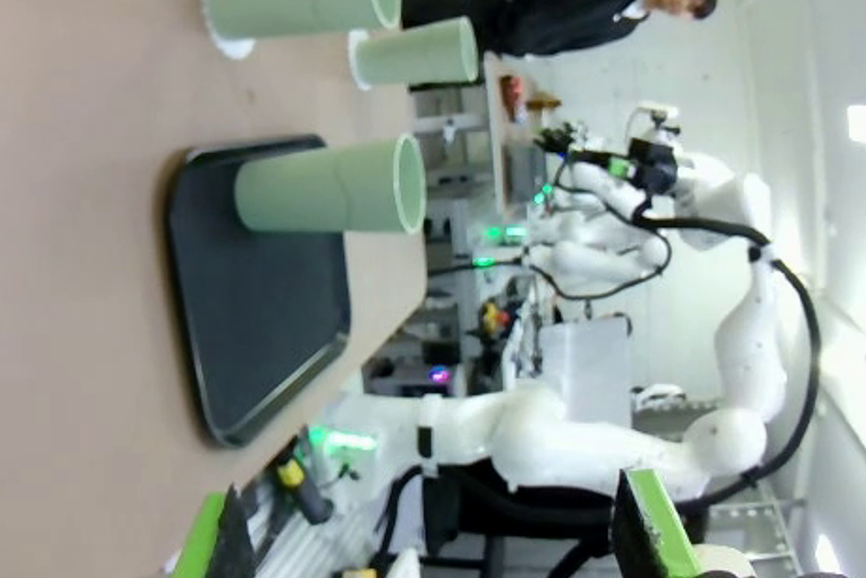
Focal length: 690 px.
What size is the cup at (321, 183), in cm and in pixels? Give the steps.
True size: about 17.5 cm
Opposite edges: (236, 183), (424, 183)
Size in the image = 424 - 236 = 188 px
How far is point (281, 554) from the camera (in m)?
0.963
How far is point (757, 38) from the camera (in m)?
4.507
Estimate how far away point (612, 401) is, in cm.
242.9
